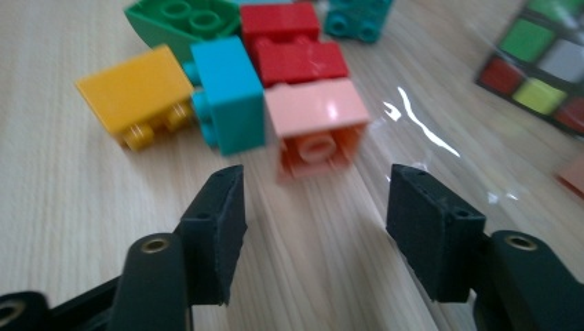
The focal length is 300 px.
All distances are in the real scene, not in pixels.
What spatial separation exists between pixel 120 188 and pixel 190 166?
27mm

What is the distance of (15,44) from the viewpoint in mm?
151

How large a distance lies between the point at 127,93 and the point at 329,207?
81mm

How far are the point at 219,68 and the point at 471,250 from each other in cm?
9.2

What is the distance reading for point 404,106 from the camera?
14.3 centimetres

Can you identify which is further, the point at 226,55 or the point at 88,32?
the point at 88,32

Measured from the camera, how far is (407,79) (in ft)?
0.502

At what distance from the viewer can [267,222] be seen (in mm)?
110

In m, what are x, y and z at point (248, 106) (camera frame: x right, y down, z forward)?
(-0.015, -0.020, 0.103)

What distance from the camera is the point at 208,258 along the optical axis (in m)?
0.066

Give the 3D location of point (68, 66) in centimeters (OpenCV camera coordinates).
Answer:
(-10.9, -4.8, 14.5)

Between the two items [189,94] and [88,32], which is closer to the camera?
[189,94]

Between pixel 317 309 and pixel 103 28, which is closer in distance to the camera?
pixel 317 309

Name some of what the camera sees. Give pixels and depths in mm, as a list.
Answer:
- pink brick (318, 124): 95 mm
- blue brick (229, 94): 99 mm
- yellow brick (134, 94): 98 mm
- green brick (175, 21): 132 mm

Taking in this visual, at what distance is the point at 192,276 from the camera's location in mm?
68

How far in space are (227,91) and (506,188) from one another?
0.117 meters

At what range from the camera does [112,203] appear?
110 millimetres

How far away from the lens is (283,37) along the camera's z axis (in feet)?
0.395
